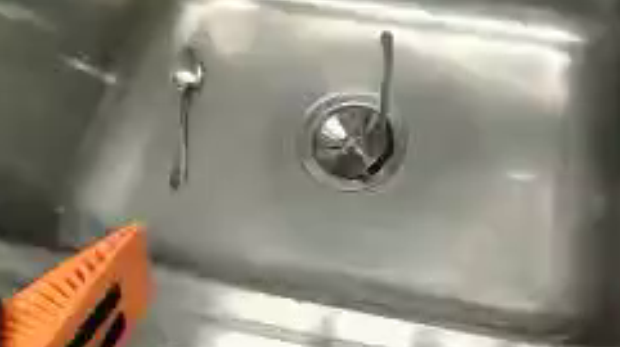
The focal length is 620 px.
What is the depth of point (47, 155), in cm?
54.8
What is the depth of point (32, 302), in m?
0.138
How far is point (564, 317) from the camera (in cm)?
52.6
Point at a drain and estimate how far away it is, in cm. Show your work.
Pixel: (353, 147)
Opposite edges: (299, 141), (405, 141)
Size in pixels = 405 - 299 = 106 px
True size: about 11.1 cm
Depth = focal length * true size / size in pixels = 620 * 11.1 / 106 = 64.9 cm
